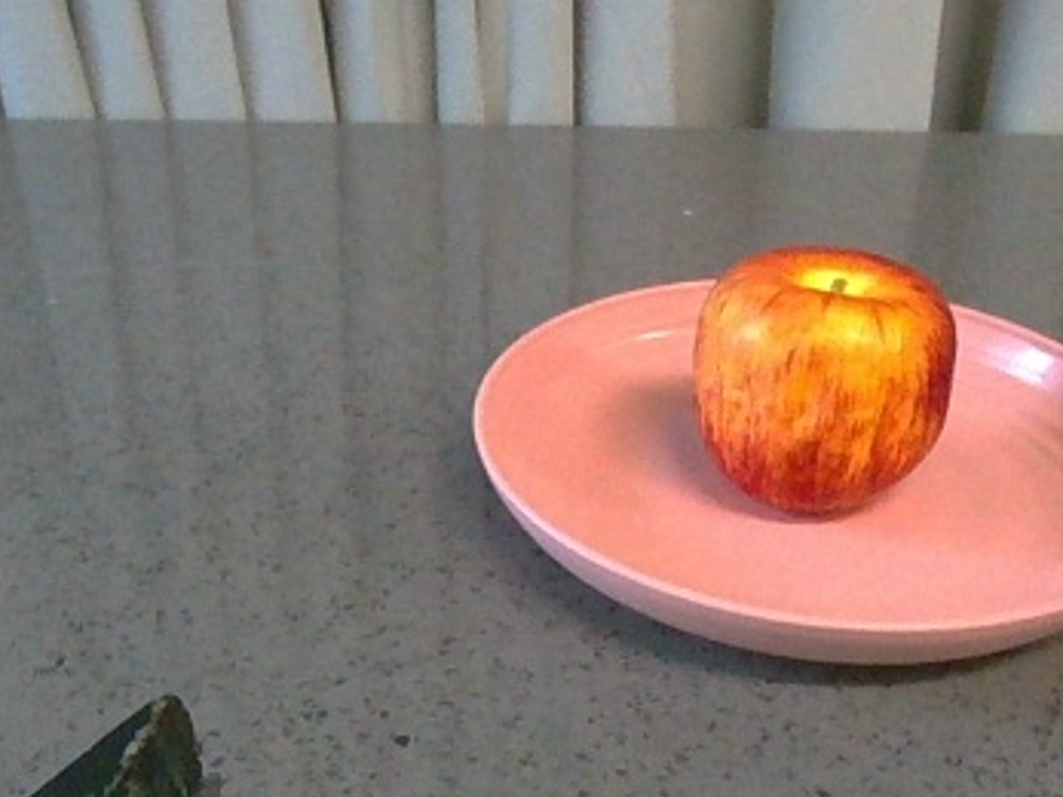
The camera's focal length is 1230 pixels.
Not the length, the width: how wide is the apple @ (x=825, y=381), in inches? Return JSON.
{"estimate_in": 2.6}

